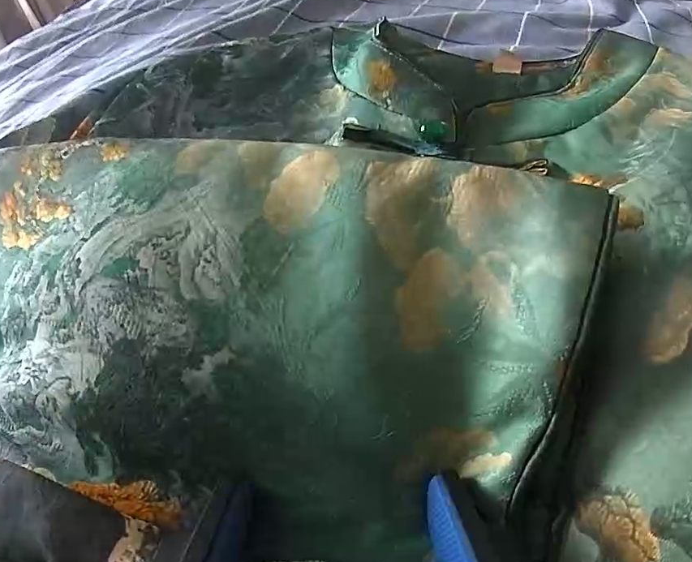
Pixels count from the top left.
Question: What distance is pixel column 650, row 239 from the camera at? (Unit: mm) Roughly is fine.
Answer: 132 mm

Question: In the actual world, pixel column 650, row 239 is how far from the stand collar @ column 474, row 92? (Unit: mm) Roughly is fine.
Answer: 108 mm

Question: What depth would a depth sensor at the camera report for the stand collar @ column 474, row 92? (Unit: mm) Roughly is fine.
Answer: 206 mm

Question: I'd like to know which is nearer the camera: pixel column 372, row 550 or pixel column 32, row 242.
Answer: pixel column 372, row 550

